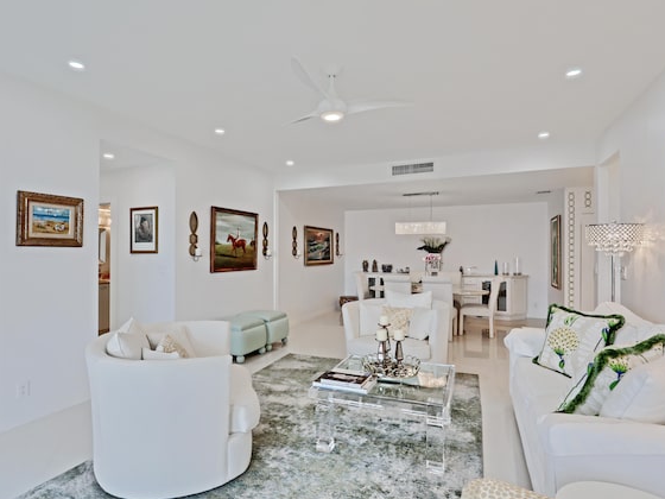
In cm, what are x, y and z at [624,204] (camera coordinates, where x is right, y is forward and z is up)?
(270, 381, 41)

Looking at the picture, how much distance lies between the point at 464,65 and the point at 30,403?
13.6ft

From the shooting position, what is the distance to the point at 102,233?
6.69 m

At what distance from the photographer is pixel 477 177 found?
5449 mm

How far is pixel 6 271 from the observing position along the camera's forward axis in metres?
2.90

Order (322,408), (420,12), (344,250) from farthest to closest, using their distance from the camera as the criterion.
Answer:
(344,250)
(322,408)
(420,12)

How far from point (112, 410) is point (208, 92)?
247cm

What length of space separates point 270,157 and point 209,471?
4.19 m

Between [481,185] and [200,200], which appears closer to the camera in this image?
[200,200]

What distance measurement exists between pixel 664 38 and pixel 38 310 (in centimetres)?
477

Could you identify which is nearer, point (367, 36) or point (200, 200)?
point (367, 36)

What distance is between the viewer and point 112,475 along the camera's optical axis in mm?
2073

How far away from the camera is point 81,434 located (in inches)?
112

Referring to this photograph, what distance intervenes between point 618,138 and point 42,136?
5145mm

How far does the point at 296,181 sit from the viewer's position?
6.39 meters

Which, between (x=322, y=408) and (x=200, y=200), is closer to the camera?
(x=322, y=408)

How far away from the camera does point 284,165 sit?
6.03 meters

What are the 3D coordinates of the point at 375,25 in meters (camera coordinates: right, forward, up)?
(0.25, 2.34, 1.30)

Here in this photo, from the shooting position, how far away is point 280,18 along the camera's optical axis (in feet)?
7.37

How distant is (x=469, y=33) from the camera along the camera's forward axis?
2.44 m

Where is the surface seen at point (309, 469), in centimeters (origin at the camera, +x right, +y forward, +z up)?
(-14, 238, -131)

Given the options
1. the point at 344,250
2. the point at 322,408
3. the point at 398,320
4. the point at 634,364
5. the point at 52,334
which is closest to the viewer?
the point at 634,364

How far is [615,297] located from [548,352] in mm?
1931
